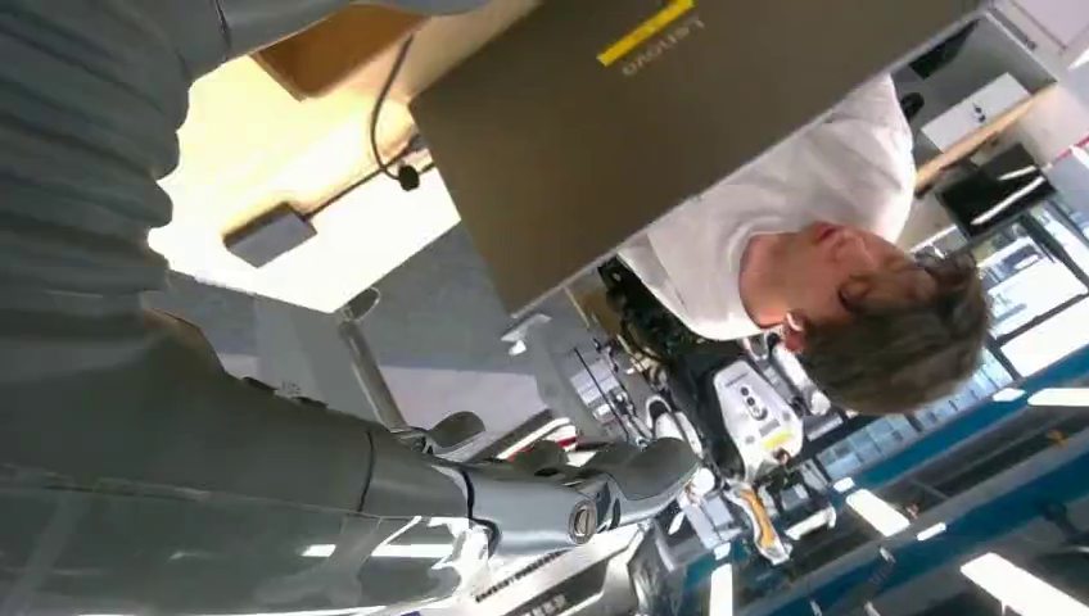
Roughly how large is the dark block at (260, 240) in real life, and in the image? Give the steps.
Physical size: about 7.4 cm
Edge pixels: (235, 255), (306, 215)
Size in pixels = sqrt((306 - 235)^2 + (255 - 215)^2) = 81 px
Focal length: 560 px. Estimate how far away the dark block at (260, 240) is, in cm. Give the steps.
Depth = focal length * physical size / size in pixels = 560 * 7.4 / 81 = 51.2 cm
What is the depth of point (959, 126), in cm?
229.2
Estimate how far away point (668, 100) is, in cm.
35.7
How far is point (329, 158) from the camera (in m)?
0.494
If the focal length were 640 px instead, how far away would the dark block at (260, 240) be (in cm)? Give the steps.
Depth = focal length * physical size / size in pixels = 640 * 7.4 / 81 = 58.5 cm
